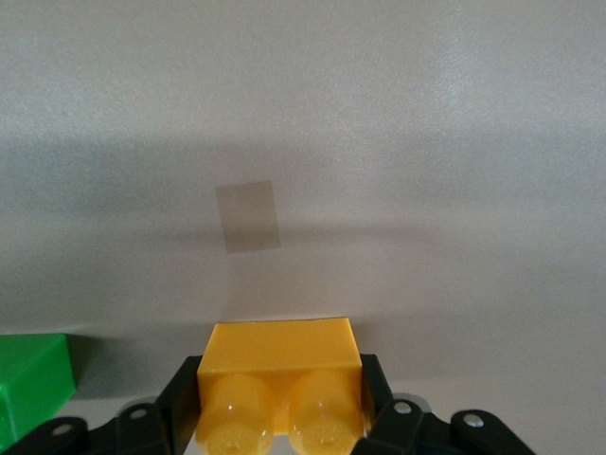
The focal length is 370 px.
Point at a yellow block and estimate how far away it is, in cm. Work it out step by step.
Location: (278, 376)
Edges: (199, 386), (361, 386)
Apparent size = 361 − 199 = 162 px
True size ≈ 6.1 cm
Distance from the camera = focal length × true size / apparent size = 370 × 6.1 / 162 = 13.9 cm
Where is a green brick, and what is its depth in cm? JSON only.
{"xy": [36, 378], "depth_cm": 14.9}
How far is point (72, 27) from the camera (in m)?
0.141
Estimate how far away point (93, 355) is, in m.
0.173
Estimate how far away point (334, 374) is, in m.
0.138
